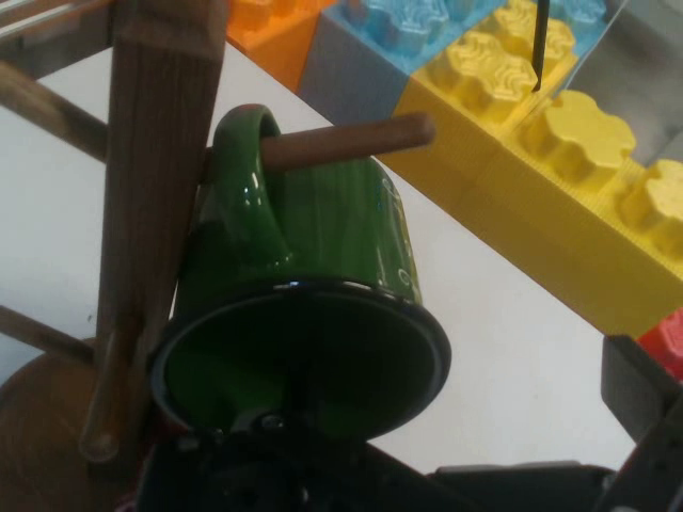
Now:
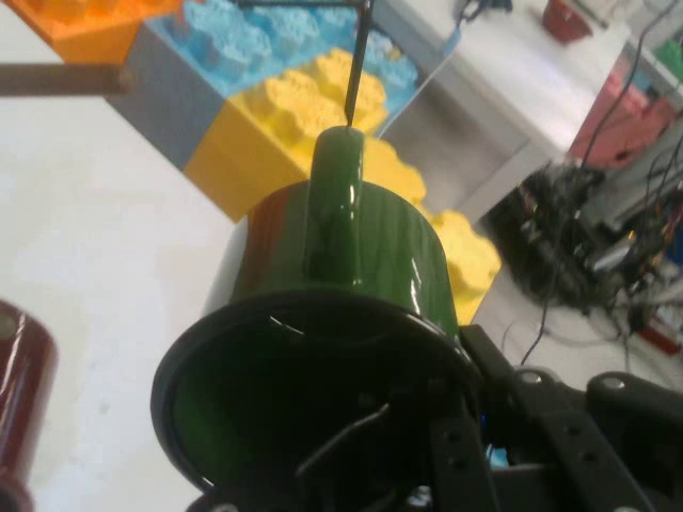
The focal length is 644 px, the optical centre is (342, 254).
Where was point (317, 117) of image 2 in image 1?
[505, 78]
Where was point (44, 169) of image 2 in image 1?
hidden
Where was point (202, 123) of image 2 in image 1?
[386, 104]
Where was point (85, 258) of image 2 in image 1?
hidden
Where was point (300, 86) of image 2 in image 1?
[483, 48]
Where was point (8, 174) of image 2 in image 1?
hidden
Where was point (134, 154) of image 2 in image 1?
hidden
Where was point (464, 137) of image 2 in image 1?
[654, 63]
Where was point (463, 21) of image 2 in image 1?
out of view
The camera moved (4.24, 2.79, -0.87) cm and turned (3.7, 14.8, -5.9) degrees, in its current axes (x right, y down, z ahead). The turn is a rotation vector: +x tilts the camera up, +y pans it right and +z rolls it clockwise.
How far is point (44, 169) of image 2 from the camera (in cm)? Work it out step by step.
In image 1: hidden, so can't triangulate
Depth: about 52.2 cm
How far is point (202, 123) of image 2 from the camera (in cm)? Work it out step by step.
In image 1: (386, 104)
Lens distortion: small
Corrected for the turn = (386, 104) rotated by (-3.7, -14.8, 5.9) degrees = (232, 142)
Disparity in x = 232 - 202 = 30 px
Pixels from centre = 232 - 342 = -110 px
Depth = (focal length * move right - pixels from centre * move ahead) / disparity = (644 * 4.24 - (-110) * (-0.87)) / 30 = (2730.56 - 95.7) / 30 = 2634.86 / 30 = 87.8 cm
